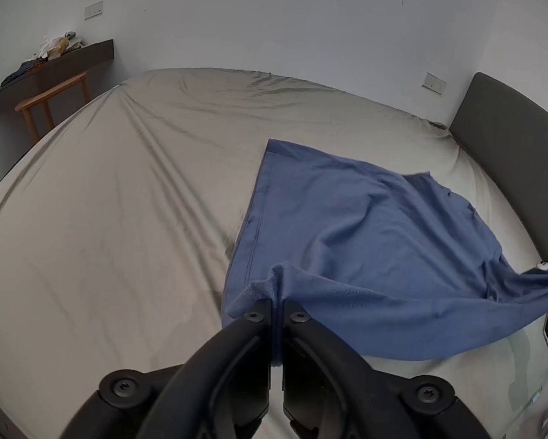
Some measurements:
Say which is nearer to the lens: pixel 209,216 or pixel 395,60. Pixel 209,216
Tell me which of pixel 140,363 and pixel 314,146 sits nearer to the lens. Pixel 140,363
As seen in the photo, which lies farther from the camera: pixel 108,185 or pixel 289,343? Pixel 108,185
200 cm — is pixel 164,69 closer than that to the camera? Yes
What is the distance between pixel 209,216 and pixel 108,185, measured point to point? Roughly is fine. 23 cm
